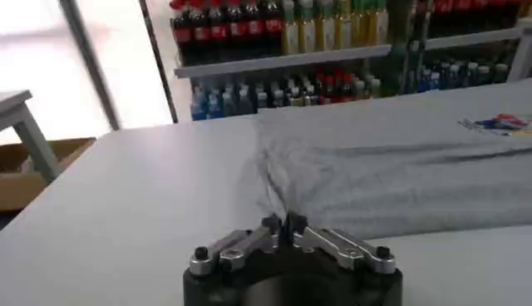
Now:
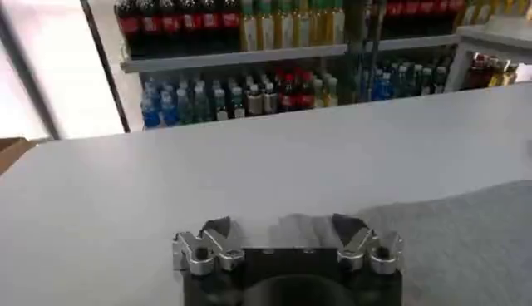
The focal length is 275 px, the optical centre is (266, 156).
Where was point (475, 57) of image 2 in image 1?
out of view
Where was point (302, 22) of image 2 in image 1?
[344, 24]
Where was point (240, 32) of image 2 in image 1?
[282, 37]
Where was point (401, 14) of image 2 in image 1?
[452, 10]
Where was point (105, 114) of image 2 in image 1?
[160, 117]
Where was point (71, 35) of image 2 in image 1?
[135, 47]
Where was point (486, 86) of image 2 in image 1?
out of view
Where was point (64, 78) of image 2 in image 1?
[127, 85]
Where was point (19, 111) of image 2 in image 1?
[92, 114]
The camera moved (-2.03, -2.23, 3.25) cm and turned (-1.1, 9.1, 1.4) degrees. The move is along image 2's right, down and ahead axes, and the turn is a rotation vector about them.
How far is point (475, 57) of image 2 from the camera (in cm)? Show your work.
In image 1: out of view, so can't triangulate
Estimated depth ≈ 135.9 cm
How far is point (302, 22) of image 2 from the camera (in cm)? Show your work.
In image 1: (344, 24)
Lens distortion: small
Corrected for the turn = (344, 24) rotated by (1.1, -9.1, -1.4) degrees = (296, 20)
Parallax in x = 296 − 302 = -6 px, too small to triangulate
Estimated depth ≈ 107.0 cm
